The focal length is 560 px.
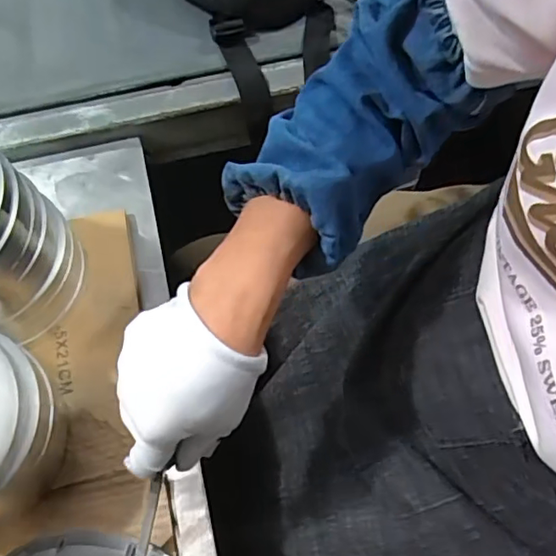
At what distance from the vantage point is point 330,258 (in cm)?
34.1

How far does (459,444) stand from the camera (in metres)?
0.402

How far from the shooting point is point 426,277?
0.459 m

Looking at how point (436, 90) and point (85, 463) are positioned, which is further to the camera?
point (85, 463)

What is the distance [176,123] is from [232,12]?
0.405 ft

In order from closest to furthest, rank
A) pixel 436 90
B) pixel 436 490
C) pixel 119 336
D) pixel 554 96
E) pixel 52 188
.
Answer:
1. pixel 554 96
2. pixel 436 90
3. pixel 436 490
4. pixel 119 336
5. pixel 52 188

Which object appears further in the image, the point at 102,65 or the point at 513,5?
the point at 102,65

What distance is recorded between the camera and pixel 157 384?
31.2 centimetres

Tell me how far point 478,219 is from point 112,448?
0.337 m

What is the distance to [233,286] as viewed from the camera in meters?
0.312

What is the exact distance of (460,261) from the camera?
1.404 ft

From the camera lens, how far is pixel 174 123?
1.815 ft

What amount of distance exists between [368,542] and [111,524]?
195 mm

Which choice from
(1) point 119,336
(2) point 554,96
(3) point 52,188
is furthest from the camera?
(3) point 52,188

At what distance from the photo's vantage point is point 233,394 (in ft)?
1.042

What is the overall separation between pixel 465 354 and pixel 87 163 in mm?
386

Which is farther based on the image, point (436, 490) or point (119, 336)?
point (119, 336)

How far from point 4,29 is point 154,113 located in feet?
0.666

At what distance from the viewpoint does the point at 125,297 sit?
1.589 feet

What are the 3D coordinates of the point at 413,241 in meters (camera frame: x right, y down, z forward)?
(0.117, -0.032, 0.494)

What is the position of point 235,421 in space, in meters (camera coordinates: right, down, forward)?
(-0.026, 0.085, 0.333)

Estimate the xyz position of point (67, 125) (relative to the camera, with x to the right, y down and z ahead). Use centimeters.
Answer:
(-20.7, -15.0, 53.6)

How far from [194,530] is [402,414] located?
181mm
